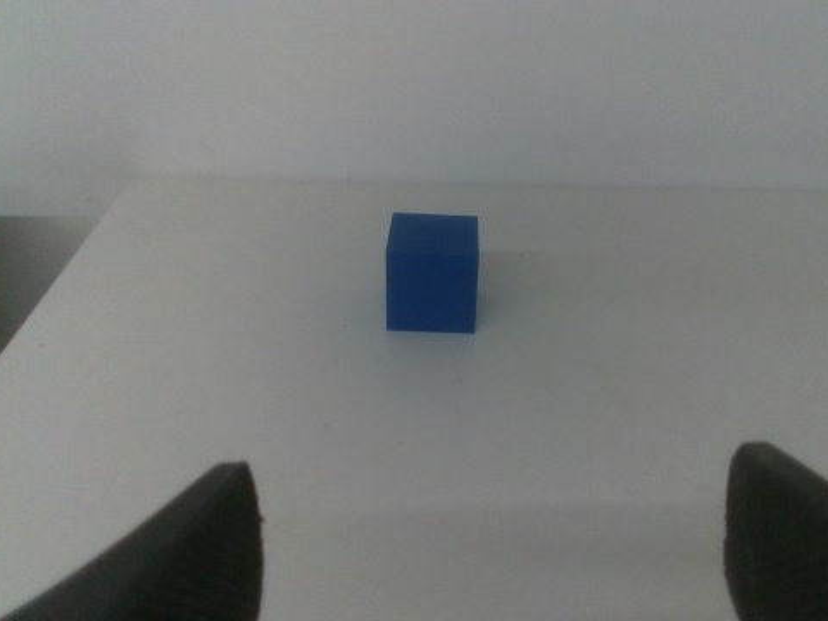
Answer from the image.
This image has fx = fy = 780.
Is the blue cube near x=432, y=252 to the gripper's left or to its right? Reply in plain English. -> With the gripper as reference, the blue cube near x=432, y=252 sits to the left.
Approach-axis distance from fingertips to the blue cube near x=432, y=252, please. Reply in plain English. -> The approach-axis offset between the TCP and the blue cube near x=432, y=252 is 29.3cm.
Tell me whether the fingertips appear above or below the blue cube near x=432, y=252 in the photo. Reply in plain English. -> In the photo, the fingertips are below the blue cube near x=432, y=252.
